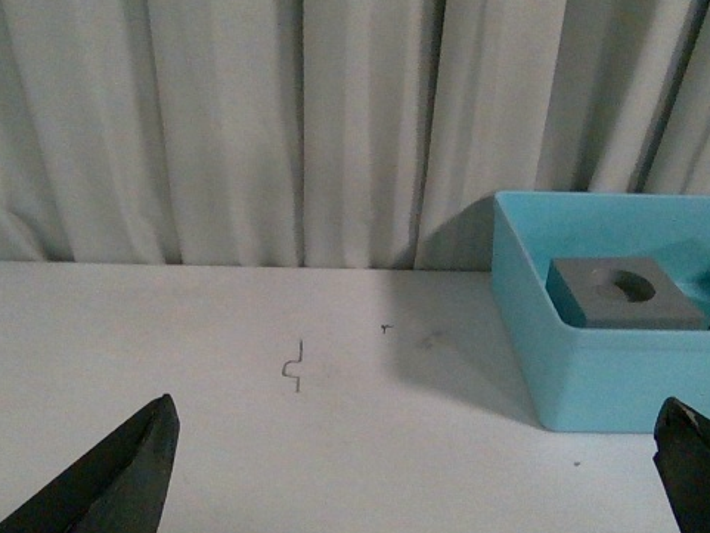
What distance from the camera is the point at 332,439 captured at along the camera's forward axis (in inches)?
17.33

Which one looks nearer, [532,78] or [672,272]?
[532,78]

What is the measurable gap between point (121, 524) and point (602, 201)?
0.589 metres

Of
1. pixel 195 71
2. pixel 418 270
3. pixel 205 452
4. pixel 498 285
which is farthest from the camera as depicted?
pixel 418 270

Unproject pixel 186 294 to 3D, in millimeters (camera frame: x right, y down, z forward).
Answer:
(-172, 29, 600)

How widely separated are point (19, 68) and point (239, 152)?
204 millimetres

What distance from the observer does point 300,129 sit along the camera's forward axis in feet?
1.848

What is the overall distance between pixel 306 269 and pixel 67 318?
0.244 metres

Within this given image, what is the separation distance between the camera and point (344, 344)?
537 mm

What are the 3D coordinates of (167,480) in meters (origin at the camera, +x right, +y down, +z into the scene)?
(-0.031, 0.035, 0.096)

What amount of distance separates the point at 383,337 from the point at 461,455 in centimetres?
14.7

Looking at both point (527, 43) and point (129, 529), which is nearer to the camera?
point (129, 529)

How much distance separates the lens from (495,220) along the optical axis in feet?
1.907

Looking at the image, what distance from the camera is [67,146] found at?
0.562 meters

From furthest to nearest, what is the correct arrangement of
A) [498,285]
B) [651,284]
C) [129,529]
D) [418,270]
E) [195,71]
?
[418,270], [498,285], [195,71], [651,284], [129,529]

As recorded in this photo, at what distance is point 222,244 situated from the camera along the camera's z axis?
24.89 inches

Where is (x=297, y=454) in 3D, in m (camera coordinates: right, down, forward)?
(-0.042, 0.138, 0.428)

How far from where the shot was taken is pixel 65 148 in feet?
1.844

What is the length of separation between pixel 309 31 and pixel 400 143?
13.2cm

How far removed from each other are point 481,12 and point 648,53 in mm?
158

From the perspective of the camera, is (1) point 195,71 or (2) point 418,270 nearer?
(1) point 195,71

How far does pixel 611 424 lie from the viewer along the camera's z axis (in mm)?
439

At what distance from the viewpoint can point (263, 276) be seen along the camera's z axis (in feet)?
2.082
